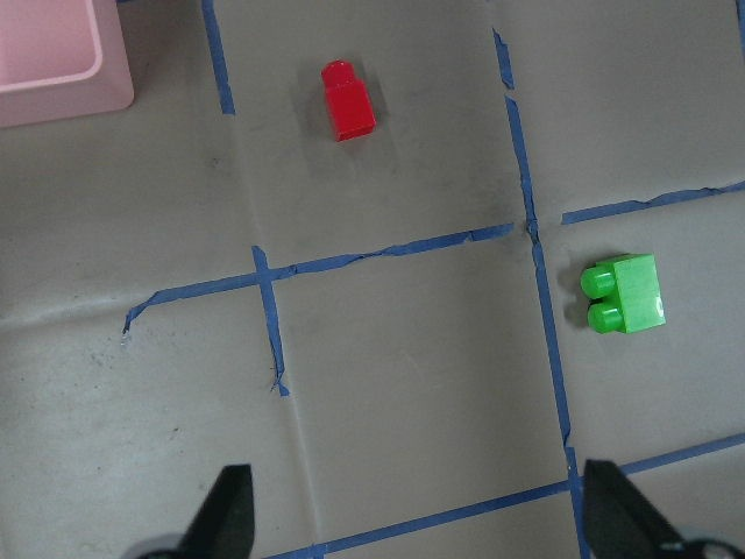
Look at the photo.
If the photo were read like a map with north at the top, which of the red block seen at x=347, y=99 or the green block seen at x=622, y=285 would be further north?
the red block

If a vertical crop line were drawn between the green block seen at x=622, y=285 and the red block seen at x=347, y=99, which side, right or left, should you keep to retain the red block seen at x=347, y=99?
left

